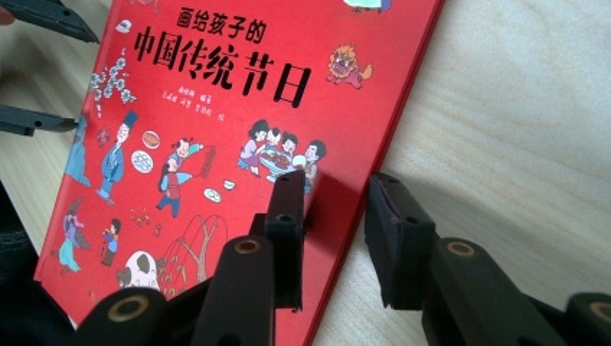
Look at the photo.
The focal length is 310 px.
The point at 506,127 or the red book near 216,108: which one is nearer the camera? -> The point at 506,127 is the nearer one.
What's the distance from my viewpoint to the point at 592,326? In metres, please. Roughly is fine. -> Estimated at 0.05 metres.
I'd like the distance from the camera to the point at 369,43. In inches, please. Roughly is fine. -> Its depth is about 4 inches.
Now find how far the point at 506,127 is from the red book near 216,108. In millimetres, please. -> About 110 millimetres apart.
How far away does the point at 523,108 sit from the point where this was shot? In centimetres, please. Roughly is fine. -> 9 centimetres or so.
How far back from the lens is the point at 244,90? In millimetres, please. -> Roughly 119 millimetres.
